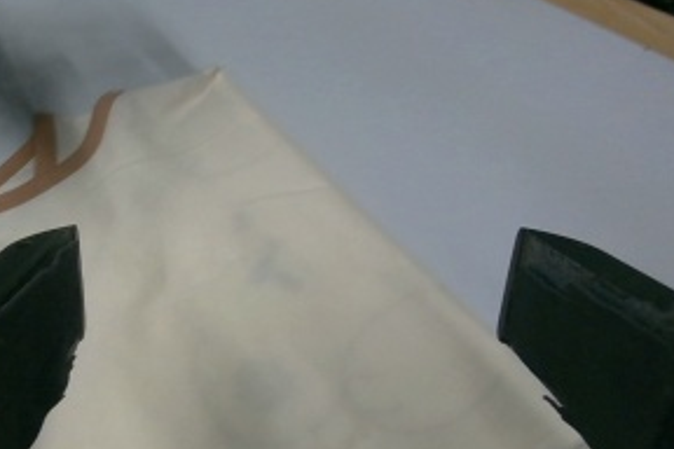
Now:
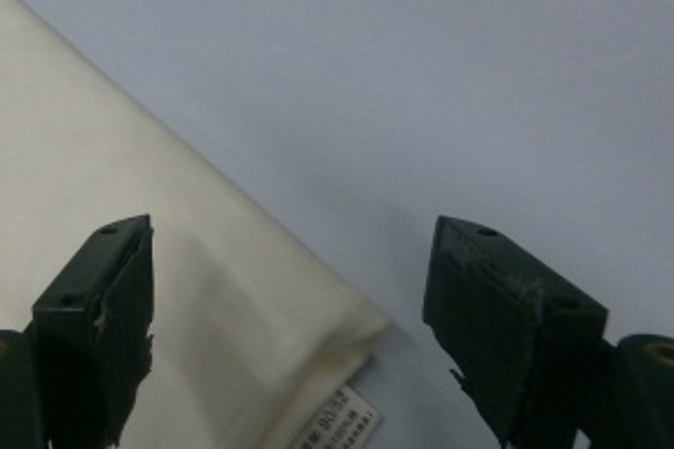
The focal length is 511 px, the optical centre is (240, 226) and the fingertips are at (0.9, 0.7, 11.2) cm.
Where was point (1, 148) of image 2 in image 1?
[315, 269]
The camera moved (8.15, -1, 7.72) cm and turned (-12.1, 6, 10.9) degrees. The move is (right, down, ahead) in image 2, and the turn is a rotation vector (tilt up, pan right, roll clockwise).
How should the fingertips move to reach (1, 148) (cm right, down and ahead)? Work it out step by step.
Match in image 1: (315, 269)
Lens distortion: small
Without the rotation = (315, 269) rotated by (12.1, -6, -10.9) degrees = (258, 151)
Shift in x = 258 - 1 = 257 px
Pixels from centre = 258 - 240 = 18 px
Depth = (focal length * move right - pixels from centre * move ahead) / shift = (511 * 8.15 - 18 * 7.72) / 257 = (4164.65 - 138.96) / 257 = 4025.69 / 257 = 15.7 cm
Right of the camera = (x - centre x) * depth / focal length = (1 - 240) * 15.7 / 511 = -7.3 cm
Down from the camera = (y - centre y) * depth / focal length = (148 - 226) * 15.7 / 511 = -2.4 cm
From the fingertips = (right, down, depth) - fingertips = (-7.3, -2.4, 15.7) - (0.9, 0.7, 11.2) = (-8.2, -3.1, 4.5) cm
Is that point where the fingertips would close? no
